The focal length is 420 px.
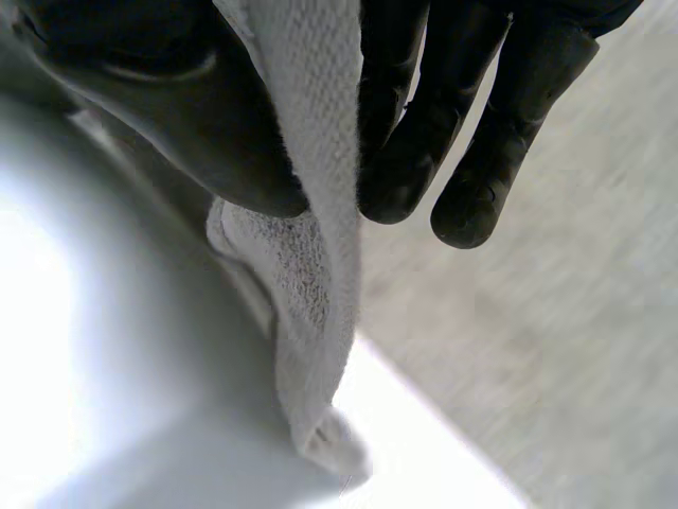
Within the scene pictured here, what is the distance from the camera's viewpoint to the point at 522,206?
529mm

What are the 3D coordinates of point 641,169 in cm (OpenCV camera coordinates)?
(35.7, -9.6, 48.2)

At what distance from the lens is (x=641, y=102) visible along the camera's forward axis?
0.48 meters

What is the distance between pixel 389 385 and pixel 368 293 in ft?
0.43

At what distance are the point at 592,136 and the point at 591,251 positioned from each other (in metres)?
0.14

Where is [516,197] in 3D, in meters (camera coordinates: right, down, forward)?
(0.231, -0.068, 0.531)

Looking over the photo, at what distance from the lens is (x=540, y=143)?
0.52 metres

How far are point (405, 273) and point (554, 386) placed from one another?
0.24m

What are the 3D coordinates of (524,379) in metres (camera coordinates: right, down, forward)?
(0.245, 0.165, 0.535)

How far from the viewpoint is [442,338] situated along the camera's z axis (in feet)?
1.88

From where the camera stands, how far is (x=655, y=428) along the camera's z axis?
48.6cm

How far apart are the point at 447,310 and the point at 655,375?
0.25m

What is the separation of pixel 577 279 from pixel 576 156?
0.15 meters

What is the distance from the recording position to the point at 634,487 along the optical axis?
49.6cm

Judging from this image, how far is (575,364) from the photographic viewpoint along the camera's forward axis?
1.686 feet

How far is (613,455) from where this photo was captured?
50.3 centimetres

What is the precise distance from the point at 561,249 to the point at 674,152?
6.26 inches

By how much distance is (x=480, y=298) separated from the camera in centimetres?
55.2
